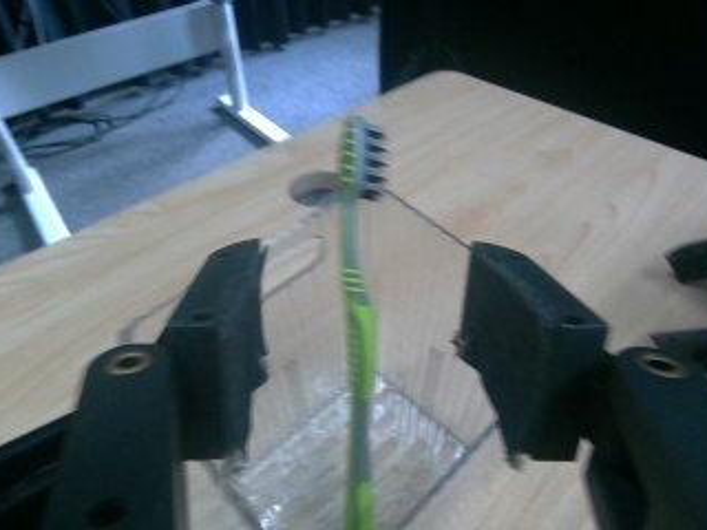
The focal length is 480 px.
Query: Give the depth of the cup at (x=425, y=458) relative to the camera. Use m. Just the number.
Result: 0.23
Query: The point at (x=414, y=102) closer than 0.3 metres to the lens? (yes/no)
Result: no
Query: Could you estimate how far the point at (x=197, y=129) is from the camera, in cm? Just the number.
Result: 168
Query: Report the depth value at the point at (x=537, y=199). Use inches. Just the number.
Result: 15
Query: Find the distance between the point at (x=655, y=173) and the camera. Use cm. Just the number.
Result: 39
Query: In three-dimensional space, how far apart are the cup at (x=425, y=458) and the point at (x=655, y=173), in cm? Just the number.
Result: 31
